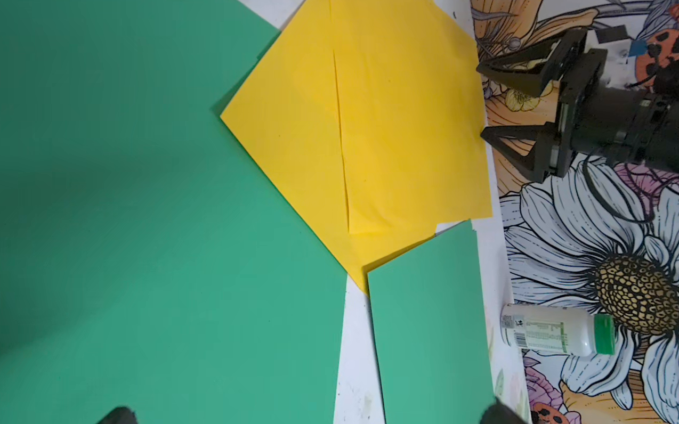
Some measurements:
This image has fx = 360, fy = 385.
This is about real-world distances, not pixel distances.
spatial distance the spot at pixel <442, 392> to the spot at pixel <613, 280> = 334 mm
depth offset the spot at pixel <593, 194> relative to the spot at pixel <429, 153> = 150 mm
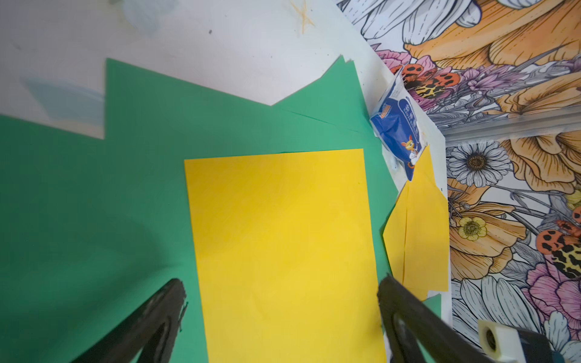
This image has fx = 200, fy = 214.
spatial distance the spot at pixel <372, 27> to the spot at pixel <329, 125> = 167 mm
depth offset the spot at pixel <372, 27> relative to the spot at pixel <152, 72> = 164 mm
